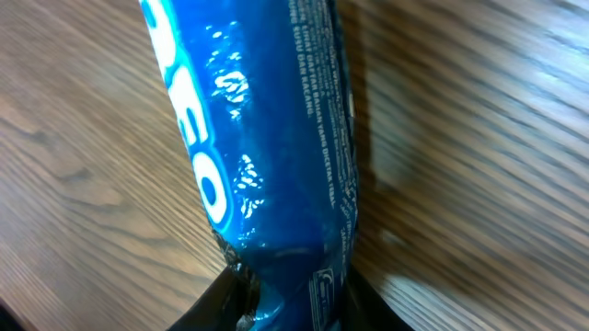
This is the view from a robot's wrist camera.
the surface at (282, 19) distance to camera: 6 cm
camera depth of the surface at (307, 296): 7 cm
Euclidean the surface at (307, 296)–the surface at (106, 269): 15 cm
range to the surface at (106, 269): 17 cm
